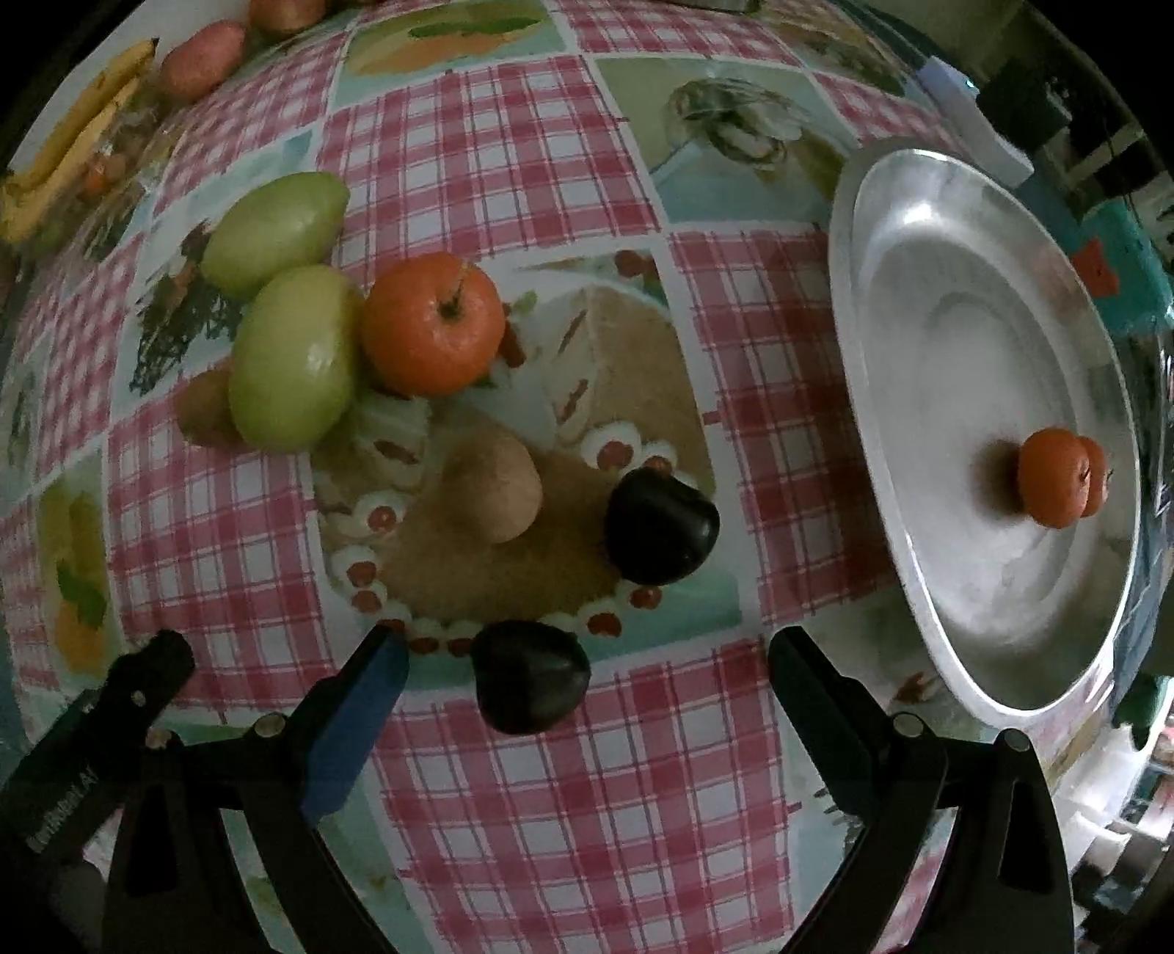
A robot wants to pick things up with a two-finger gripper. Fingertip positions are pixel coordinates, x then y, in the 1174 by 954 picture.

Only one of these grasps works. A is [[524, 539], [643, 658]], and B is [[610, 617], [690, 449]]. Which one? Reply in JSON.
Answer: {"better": "B", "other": "misses"}

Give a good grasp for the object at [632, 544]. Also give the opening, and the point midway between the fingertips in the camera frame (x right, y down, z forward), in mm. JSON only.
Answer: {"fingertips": [[647, 432], [654, 623]], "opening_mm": 49, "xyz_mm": [17, 6, 112]}

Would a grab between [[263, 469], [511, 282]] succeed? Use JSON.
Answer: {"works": true}

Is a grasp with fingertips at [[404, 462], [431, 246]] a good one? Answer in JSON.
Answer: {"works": true}

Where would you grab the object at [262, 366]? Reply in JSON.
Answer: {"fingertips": [[358, 509], [390, 249]]}

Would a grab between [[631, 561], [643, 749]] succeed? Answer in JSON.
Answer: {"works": false, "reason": "misses"}

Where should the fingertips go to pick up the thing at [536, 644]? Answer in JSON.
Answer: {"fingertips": [[433, 634], [627, 691]]}

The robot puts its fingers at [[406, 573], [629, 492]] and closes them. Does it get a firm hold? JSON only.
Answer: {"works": false, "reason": "blocked"}

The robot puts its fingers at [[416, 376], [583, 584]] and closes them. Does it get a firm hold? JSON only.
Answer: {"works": false, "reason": "blocked"}

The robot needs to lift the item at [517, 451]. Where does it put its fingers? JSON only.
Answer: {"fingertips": [[458, 572], [544, 409]]}

